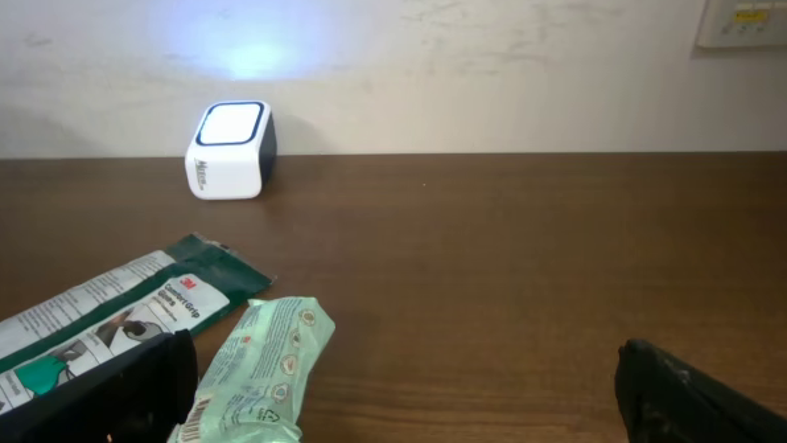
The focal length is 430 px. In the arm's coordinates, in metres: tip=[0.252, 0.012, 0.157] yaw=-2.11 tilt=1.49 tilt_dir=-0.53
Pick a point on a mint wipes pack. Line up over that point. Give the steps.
Mint wipes pack: at (250, 392)
Where the gripper would land: below the image
Error right in the image ≈ -0.091 m
Error up in the image ≈ 0.095 m
Image right, in the arm's axes = (cos(yaw), sin(yaw)) = (cos(-2.11), sin(-2.11)) = (-0.513, -0.858)
Image up, in the arm's axes = (-sin(yaw), cos(yaw)) = (0.858, -0.513)
Move = error right × image right + error up × image up = -0.091 × (-0.513, -0.858) + 0.095 × (0.858, -0.513) = (0.128, 0.029) m
New position = tip + move = (0.252, 0.012) + (0.128, 0.029) = (0.380, 0.041) m
Length of the move = √(0.128² + 0.029²) = 0.131 m
Already lined up (within 0.02 m)? 0.131 ≥ 0.02, so no
